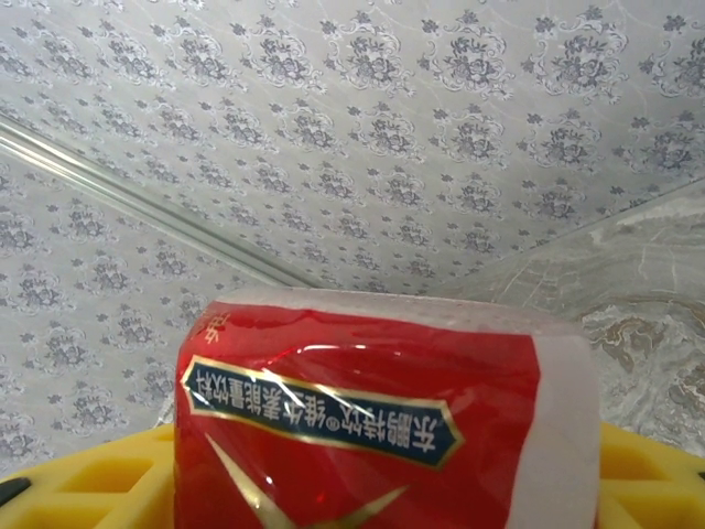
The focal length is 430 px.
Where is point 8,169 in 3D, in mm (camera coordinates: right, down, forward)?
(-484, -134, 596)

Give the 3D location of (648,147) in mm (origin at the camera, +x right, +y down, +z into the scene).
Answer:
(269, -108, 390)

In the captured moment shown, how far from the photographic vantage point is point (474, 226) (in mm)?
544

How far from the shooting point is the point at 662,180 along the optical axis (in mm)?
416

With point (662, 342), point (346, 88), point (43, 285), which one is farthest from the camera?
point (43, 285)

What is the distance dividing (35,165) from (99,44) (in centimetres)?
27.3

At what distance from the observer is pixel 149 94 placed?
0.488 metres

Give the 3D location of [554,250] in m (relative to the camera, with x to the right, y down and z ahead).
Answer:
(0.233, -0.017, 0.497)

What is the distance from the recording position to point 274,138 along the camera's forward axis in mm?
499

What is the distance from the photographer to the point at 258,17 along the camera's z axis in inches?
14.81

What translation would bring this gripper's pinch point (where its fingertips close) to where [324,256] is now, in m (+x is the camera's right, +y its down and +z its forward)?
(-0.049, -0.050, 0.610)

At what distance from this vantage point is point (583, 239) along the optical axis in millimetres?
468

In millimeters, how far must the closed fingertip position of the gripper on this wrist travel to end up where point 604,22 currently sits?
357

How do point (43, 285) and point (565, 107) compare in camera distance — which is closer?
point (565, 107)

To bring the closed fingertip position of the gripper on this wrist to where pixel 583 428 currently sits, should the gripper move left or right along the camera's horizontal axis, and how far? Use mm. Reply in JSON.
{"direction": "right", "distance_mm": 27}

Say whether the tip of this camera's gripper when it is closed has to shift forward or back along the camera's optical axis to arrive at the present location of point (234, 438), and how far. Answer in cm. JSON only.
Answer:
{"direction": "back", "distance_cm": 3.4}

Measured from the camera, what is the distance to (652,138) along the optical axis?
1.251 ft

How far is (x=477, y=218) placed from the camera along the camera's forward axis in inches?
20.90

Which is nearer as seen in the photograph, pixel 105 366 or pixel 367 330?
pixel 367 330

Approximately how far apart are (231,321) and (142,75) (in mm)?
502

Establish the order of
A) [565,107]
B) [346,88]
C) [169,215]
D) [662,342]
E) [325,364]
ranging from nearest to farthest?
[325,364], [662,342], [565,107], [346,88], [169,215]

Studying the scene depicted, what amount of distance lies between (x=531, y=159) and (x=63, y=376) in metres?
0.626

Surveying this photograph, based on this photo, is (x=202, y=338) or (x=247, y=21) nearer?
(x=202, y=338)

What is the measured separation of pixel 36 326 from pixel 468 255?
58.5 cm

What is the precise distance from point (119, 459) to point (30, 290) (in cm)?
63.1

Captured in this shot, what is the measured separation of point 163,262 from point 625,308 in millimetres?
616

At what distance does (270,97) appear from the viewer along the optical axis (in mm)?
449
